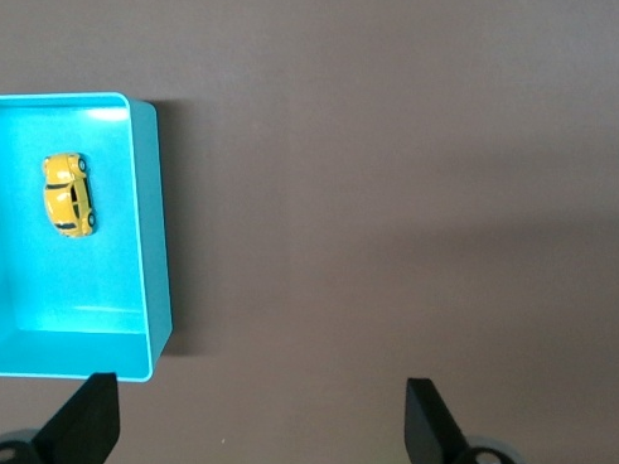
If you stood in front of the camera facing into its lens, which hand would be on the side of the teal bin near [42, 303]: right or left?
right
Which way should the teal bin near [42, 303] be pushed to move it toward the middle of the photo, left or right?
right
